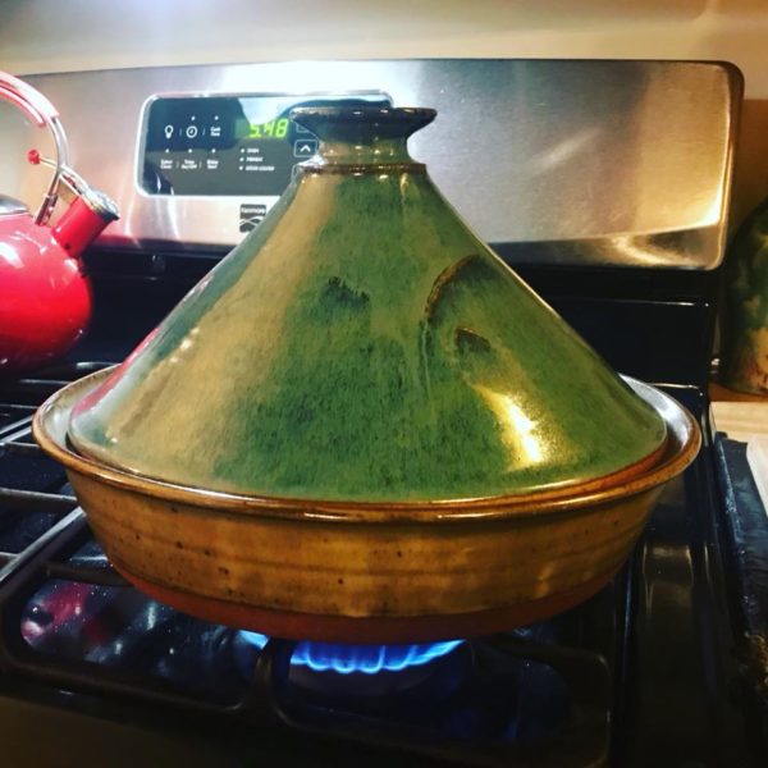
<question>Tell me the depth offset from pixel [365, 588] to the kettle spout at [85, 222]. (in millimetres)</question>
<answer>431 mm.</answer>
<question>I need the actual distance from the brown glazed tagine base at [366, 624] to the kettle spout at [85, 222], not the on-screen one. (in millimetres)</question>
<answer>514 mm.</answer>
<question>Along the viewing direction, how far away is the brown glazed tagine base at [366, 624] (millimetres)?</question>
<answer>571 mm.</answer>
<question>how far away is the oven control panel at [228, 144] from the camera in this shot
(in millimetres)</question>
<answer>1019 mm.</answer>
